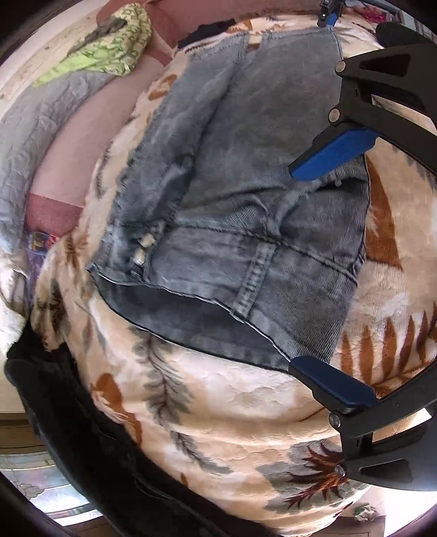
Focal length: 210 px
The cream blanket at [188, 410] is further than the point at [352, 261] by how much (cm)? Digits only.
4.8
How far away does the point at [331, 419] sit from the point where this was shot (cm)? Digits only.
6.2
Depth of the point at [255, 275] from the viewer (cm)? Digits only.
13.0
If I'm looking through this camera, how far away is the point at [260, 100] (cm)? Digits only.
18.0
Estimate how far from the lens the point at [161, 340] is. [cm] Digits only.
16.9
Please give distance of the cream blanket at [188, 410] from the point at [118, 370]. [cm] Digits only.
11.3
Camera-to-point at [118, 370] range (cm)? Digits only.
20.4
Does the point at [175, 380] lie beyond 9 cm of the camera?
Yes
